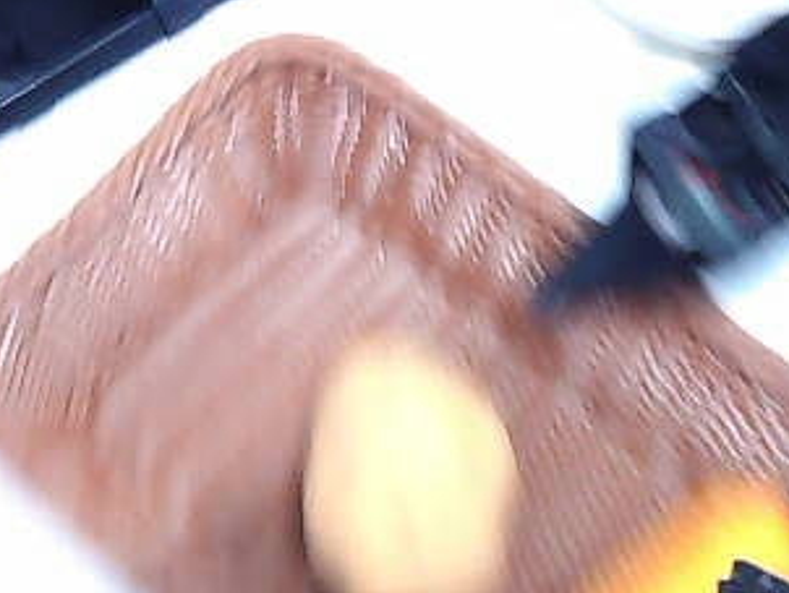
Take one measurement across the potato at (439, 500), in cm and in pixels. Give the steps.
Actual size ~ 7.9 cm
Edge pixels: (304, 482), (516, 511)
Size in the image = sqrt((516 - 304)**2 + (511 - 482)**2) = 214 px
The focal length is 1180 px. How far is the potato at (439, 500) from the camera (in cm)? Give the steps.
Depth = focal length * actual size / size in the image = 1180 * 7.9 / 214 = 43.6 cm
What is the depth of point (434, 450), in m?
0.42
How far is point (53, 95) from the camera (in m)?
0.62
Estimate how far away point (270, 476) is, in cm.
49.3
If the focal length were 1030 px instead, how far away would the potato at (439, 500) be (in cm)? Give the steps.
Depth = focal length * actual size / size in the image = 1030 * 7.9 / 214 = 38.0 cm
